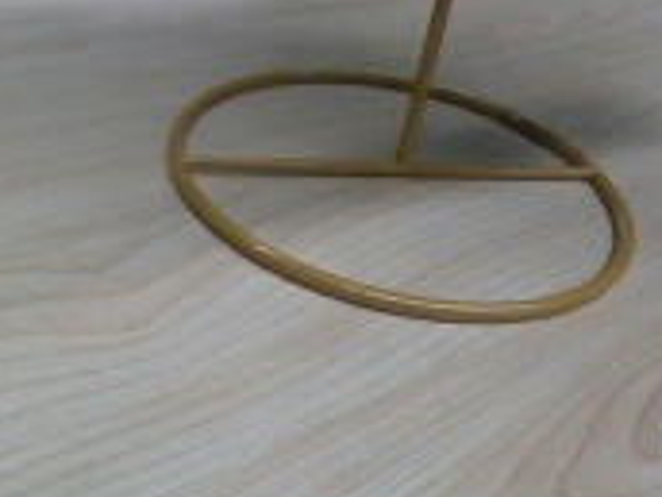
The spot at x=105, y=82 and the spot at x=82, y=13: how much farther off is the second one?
About 5.4 cm
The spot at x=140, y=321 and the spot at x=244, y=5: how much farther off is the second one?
About 21.1 cm
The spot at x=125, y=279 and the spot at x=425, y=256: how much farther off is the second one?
About 3.6 cm
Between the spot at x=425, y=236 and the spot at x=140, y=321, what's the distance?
About 10.0 cm
